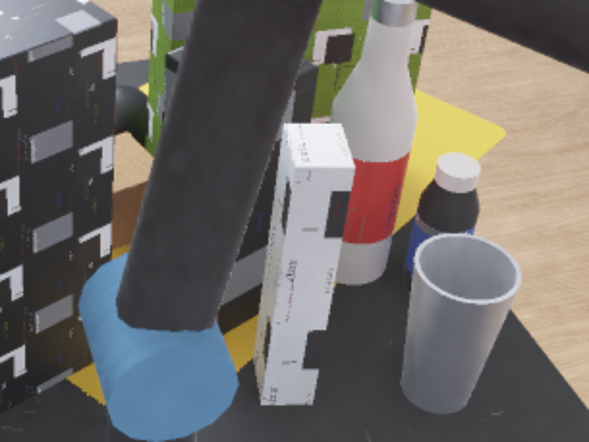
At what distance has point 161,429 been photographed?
57.7cm

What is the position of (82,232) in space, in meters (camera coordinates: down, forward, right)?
(0.007, 0.722, -0.131)

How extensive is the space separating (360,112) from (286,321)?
159mm

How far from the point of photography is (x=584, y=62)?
0.44m

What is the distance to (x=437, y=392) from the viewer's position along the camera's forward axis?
796 mm

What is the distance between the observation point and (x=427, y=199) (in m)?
0.86

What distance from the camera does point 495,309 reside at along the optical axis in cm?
74.3

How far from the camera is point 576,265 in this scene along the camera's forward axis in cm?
243.7

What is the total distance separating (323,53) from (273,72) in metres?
0.42

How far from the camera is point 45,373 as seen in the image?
2.529 ft

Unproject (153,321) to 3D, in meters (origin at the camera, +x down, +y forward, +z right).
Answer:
(0.047, 0.550, -0.066)

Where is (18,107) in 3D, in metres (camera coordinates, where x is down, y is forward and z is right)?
(-0.062, 0.627, -0.149)

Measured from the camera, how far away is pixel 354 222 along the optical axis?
0.86 m

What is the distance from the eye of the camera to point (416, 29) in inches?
35.98
